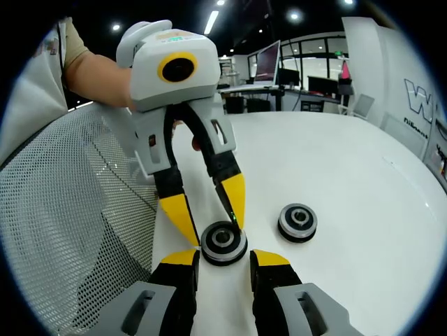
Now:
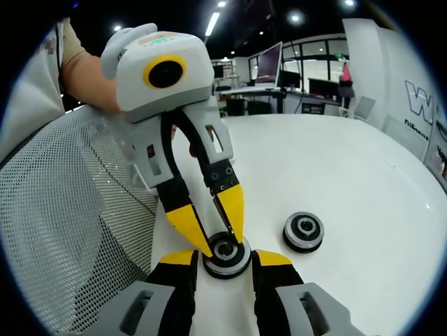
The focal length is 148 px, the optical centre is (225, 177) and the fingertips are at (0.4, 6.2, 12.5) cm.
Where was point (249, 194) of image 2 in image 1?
[247, 187]
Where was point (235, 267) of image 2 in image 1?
[232, 254]
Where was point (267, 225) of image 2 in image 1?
[262, 217]
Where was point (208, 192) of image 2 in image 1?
[211, 181]
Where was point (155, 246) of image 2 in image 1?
[156, 243]
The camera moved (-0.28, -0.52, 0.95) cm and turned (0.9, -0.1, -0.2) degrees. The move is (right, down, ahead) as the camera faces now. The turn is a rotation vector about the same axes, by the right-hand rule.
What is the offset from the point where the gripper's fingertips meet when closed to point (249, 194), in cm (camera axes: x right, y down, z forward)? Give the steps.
Same point in image 1: (247, 187)
Lens distortion: small
Without the rotation = (247, 187) rotated by (-0.9, 0.1, 0.2) degrees = (247, 189)
Shift in y = 189 - 194 = -5 px, too small to triangulate
Depth ~ 19.5 cm
Right of the camera = (x - centre x) * depth / focal length = (249 - 225) * 19.5 / 148 = 3.2 cm
Down from the camera = (y - centre y) * depth / focal length = (194 - 177) * 19.5 / 148 = 2.2 cm
From the fingertips = (right, down, depth) - fingertips = (3.2, 2.2, 19.5) - (0.4, 6.2, 12.5) = (2.8, -4.0, 7.0) cm
Between the fingers? no
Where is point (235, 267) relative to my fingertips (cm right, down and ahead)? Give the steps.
Same point in image 1: (232, 254)
Lens distortion: too large to triangulate
Depth ~ 10.1 cm
Right of the camera ~ 0.8 cm
Down from the camera ~ 7.1 cm
From the fingertips = (right, down, depth) - fingertips = (0.8, 7.1, 10.1) - (0.4, 6.2, 12.5) = (0.4, 0.9, -2.4) cm
Between the fingers? yes
